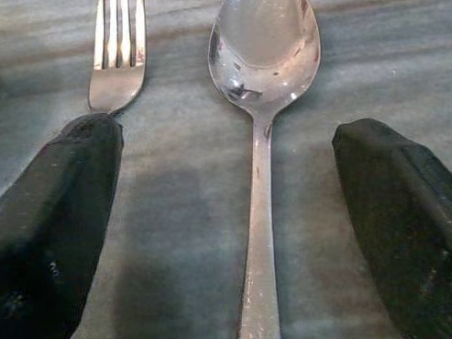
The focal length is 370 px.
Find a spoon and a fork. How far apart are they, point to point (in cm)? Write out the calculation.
Spoon: at (265, 49), depth ≈ 12.1 cm
Fork: at (118, 61), depth ≈ 15.3 cm
Offset across the image ≈ 5.6 cm
Depth offset = 15.3 - 12.1 = 3.2 cm
Total distance = √(offset across the image² + depth offset²) = √(5.6² + 3.2²) = 6.4 cm
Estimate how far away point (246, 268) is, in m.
0.087
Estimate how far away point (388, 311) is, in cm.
7.3
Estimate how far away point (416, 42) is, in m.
0.130
